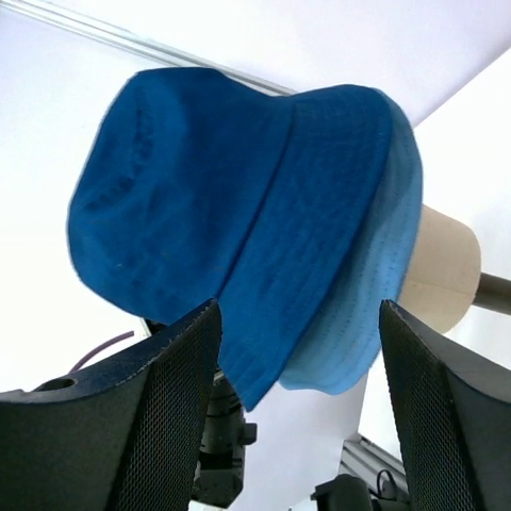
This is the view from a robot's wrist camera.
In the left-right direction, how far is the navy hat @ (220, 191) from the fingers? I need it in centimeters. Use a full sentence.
The horizontal offset in the image from the tool tip to the navy hat @ (220, 191) is 3.7 cm left.
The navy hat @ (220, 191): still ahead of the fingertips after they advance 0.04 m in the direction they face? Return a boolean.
True
